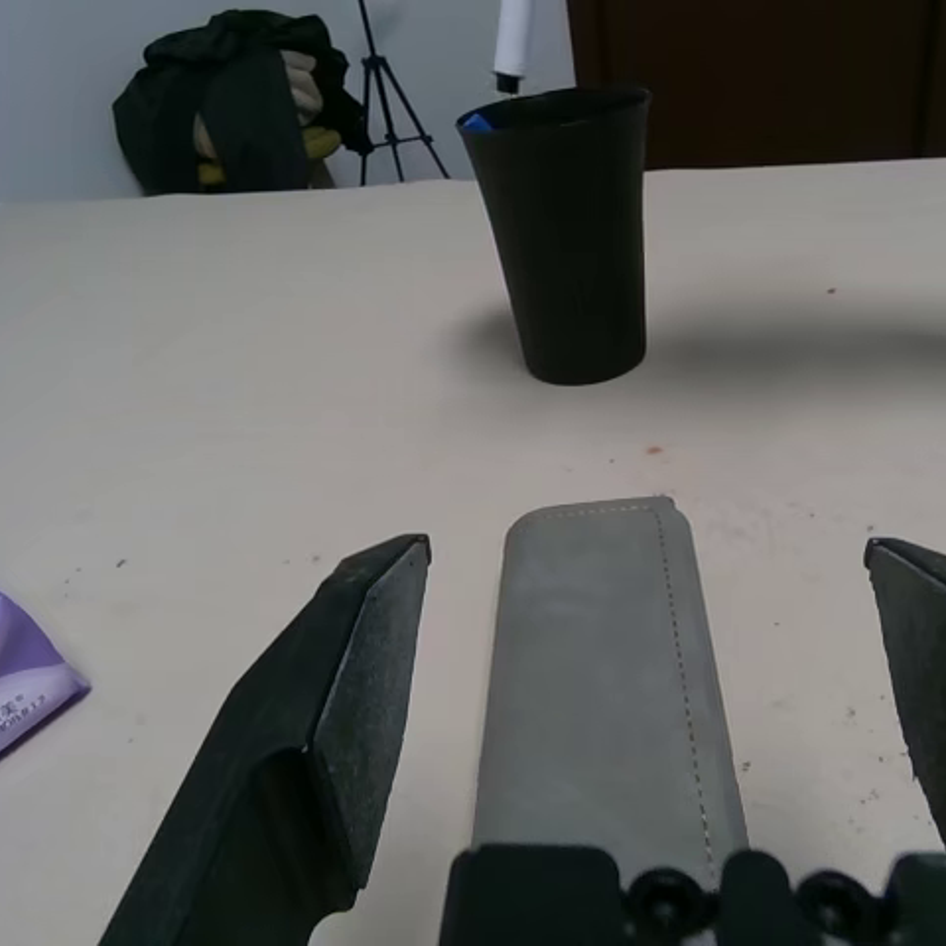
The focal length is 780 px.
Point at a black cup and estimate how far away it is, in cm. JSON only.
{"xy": [558, 156], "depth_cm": 29.3}
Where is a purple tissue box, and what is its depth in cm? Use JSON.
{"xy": [6, 678], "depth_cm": 21.4}
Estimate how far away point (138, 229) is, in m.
0.726
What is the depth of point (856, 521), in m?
0.259
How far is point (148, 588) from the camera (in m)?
0.279
